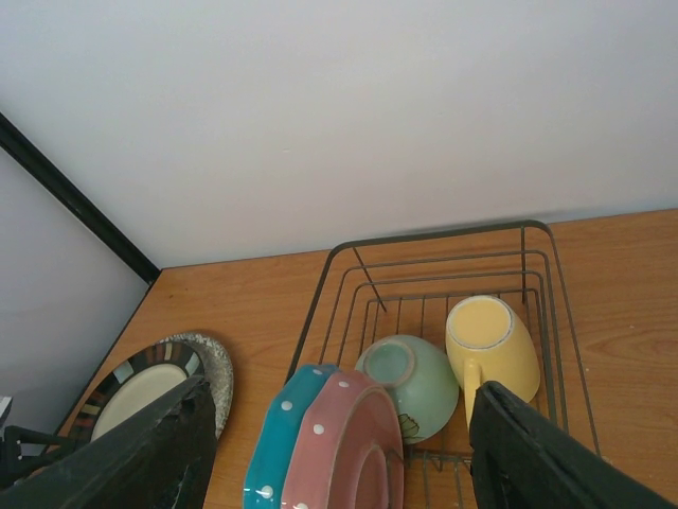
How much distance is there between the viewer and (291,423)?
284 mm

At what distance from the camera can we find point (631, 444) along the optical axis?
1.175ft

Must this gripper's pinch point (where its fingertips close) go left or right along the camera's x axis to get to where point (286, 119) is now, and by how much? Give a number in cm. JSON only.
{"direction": "left", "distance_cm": 7.0}

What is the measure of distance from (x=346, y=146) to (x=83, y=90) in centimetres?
39.3

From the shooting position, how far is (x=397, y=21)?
426 mm

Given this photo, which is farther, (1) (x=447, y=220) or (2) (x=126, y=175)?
(2) (x=126, y=175)

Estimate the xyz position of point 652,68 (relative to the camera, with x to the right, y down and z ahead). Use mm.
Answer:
(308, -181, 403)

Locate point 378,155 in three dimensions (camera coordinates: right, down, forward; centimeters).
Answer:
(5.3, -12.9, 55.3)

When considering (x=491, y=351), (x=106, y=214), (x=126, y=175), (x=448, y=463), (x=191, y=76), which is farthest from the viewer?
(x=106, y=214)

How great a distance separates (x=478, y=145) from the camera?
0.51 meters

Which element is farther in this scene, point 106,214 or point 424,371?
point 106,214

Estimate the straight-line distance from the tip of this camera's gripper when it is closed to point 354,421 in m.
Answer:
0.22

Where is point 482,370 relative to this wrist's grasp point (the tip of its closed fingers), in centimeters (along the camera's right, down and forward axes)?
(12.1, 6.7, 25.5)

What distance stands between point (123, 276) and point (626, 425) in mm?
878

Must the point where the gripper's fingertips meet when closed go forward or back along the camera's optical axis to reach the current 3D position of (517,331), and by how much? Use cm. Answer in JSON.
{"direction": "forward", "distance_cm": 25.1}

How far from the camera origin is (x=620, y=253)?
0.49 metres

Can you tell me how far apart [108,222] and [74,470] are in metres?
0.88

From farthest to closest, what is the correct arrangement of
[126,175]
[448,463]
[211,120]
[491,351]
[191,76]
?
[126,175], [211,120], [191,76], [448,463], [491,351]

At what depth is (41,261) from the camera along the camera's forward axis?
728 mm

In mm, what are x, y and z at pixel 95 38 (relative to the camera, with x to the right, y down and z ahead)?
(-311, -274, 525)

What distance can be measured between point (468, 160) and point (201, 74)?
0.36 m

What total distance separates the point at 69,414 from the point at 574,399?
2.640 feet

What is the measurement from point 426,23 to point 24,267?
73.7 centimetres

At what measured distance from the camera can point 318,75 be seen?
0.49m

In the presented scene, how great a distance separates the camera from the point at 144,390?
0.62 meters

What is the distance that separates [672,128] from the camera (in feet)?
1.44

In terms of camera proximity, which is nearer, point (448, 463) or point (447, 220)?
point (448, 463)
